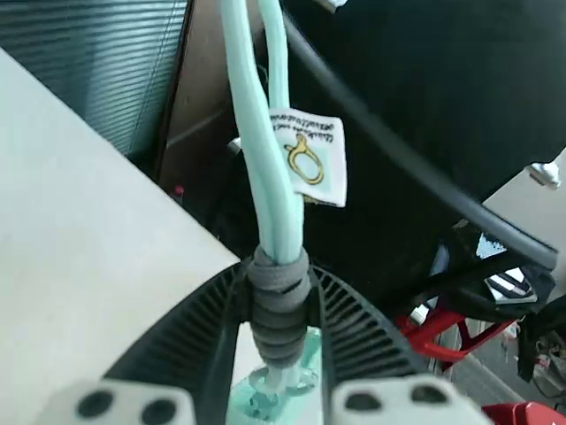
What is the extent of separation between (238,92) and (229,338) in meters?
0.067

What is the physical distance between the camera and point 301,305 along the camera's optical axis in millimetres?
124

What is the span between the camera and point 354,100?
1.573ft

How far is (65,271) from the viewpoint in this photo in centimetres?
35.9

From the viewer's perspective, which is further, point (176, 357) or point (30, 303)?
point (30, 303)

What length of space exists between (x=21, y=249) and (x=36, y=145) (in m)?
0.120

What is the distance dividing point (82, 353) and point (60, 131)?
0.240 m

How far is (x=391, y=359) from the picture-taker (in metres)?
0.091

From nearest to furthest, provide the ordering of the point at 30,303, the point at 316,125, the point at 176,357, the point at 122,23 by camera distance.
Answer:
the point at 176,357, the point at 316,125, the point at 30,303, the point at 122,23

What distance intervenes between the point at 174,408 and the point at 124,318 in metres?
0.321

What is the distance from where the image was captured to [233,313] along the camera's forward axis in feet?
0.364

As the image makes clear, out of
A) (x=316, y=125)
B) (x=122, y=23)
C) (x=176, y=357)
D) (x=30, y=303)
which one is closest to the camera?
(x=176, y=357)

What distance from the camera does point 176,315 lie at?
0.348ft

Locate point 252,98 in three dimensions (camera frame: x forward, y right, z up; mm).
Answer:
(112, -11, 32)

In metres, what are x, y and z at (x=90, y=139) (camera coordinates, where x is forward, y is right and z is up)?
(0.444, -0.222, 0.081)

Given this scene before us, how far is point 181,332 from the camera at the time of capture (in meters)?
0.099

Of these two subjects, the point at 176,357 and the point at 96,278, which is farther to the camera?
the point at 96,278

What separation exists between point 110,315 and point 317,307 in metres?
0.302

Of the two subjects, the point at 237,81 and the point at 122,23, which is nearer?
the point at 237,81

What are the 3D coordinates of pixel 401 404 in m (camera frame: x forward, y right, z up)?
(0.076, 0.021, -0.036)

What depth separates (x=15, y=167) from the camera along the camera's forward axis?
384mm

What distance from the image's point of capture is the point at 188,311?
108 millimetres
